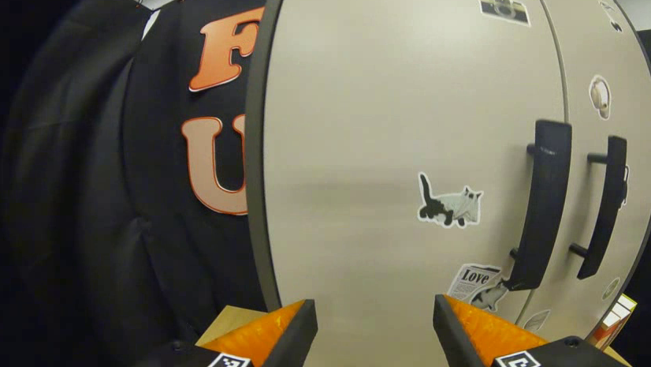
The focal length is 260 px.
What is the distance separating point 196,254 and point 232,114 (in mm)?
530

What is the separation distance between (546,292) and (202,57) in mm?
1003

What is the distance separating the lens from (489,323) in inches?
3.34

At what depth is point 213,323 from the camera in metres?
0.644

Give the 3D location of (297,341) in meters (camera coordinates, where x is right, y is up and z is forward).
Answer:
(-0.019, -0.090, 0.105)

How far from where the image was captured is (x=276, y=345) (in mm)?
91

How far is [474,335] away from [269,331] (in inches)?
3.87

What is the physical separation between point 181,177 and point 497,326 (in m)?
0.825

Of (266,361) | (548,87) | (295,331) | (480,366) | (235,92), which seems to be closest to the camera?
(480,366)

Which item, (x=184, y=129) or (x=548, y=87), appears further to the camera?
(x=184, y=129)

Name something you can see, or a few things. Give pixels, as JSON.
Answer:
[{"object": "small box", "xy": [611, 314]}]

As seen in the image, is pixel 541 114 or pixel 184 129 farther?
pixel 184 129

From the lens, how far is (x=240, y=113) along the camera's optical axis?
0.644 m

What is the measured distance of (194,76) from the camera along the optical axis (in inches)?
25.03

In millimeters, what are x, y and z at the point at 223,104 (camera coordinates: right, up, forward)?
(-298, 248, 644)

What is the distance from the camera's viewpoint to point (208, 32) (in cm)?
61.3

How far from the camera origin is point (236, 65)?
2.050ft

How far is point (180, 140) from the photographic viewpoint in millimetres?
674
